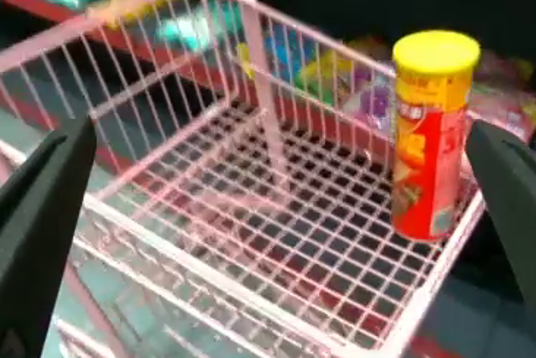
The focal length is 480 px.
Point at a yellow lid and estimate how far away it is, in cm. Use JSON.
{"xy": [432, 52], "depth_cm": 40.8}
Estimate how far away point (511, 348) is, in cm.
93.5
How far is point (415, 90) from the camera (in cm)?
41.3
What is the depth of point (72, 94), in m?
1.523
